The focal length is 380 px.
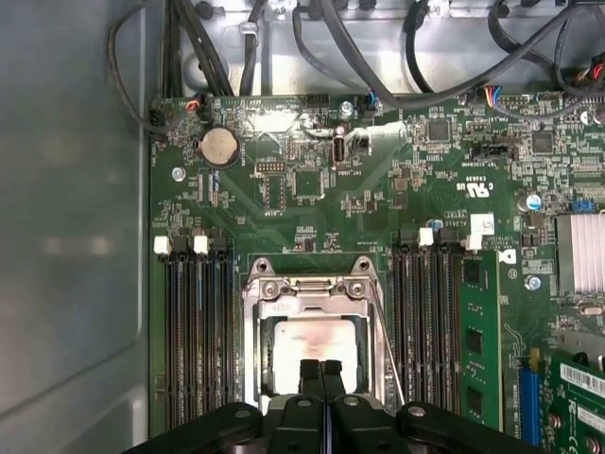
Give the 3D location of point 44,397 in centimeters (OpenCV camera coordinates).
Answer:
(-8.7, 5.7, 12.7)

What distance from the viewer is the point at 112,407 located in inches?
6.74

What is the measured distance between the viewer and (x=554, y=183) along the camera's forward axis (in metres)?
0.207

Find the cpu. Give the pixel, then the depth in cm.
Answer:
(317, 342), 19.6 cm

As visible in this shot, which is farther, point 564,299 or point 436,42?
point 436,42

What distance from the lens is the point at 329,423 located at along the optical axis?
0.378 feet

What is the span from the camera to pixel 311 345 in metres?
0.196

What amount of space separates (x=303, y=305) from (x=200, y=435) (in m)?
0.109

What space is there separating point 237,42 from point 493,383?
0.235m

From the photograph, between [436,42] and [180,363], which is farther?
[436,42]

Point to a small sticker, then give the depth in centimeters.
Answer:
(482,225), 20.6 centimeters

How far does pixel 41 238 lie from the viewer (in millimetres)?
126

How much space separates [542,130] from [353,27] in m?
0.125

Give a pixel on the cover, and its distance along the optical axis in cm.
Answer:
[312,289], 20.0 cm

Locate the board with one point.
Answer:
(312,189)

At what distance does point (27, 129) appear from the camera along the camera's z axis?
120 mm

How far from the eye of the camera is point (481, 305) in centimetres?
18.1

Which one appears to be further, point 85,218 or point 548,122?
point 548,122

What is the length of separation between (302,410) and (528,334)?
15.7cm

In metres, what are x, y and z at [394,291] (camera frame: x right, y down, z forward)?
(0.051, 0.033, 0.203)

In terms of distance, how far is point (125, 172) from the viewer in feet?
0.616
